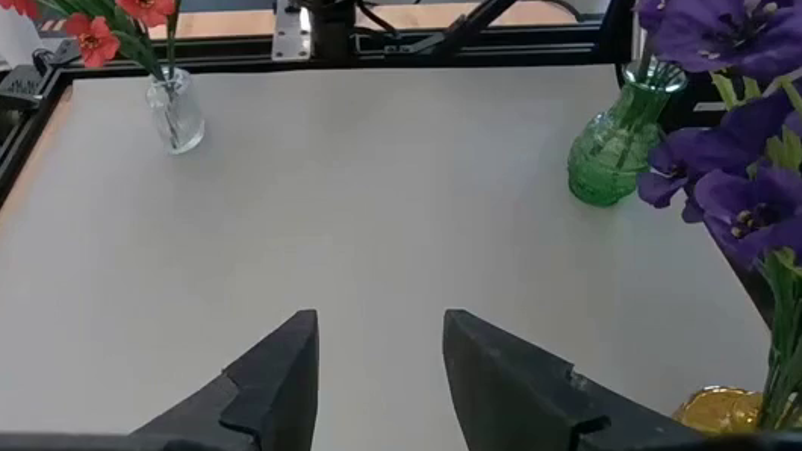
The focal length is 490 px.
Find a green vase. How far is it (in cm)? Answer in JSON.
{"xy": [616, 139], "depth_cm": 43.5}
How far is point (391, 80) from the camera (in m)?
0.639
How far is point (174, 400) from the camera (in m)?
0.385
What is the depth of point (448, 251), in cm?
46.9
